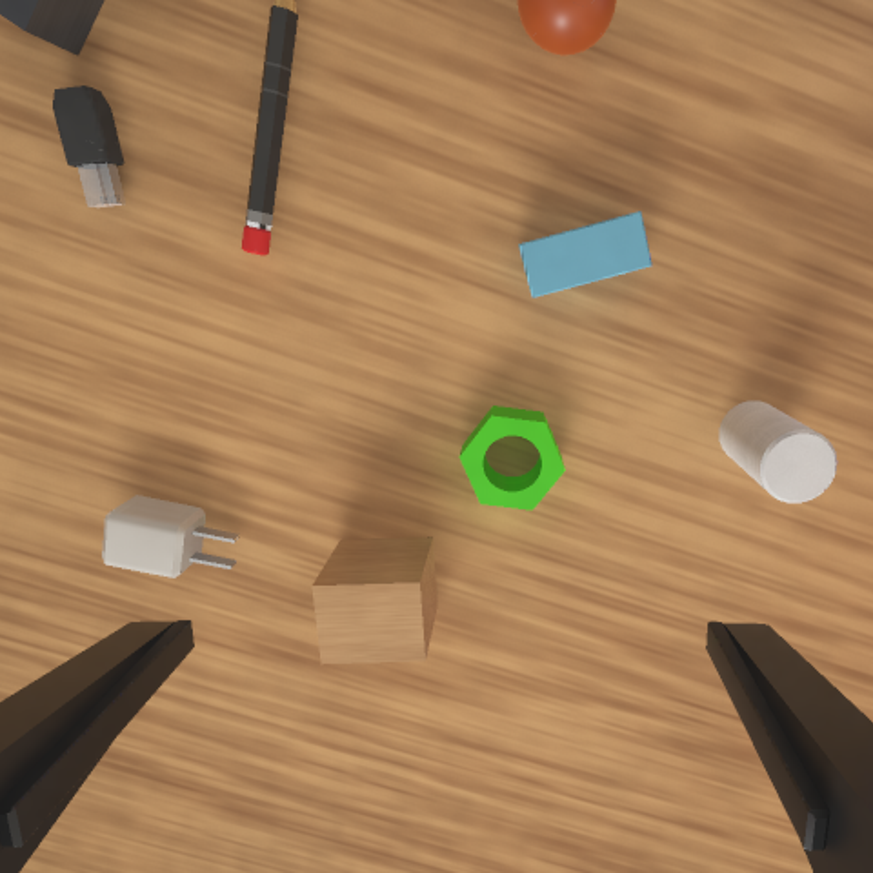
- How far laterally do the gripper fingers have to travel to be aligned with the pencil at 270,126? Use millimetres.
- 85mm left
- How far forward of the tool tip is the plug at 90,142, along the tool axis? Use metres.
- 0.186m
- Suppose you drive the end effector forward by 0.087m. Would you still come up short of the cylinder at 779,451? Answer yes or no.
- yes
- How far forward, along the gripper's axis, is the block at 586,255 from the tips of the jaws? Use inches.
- 7.0in
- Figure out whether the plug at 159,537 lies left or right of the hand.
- left
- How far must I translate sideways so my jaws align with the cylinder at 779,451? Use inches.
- 4.1in right
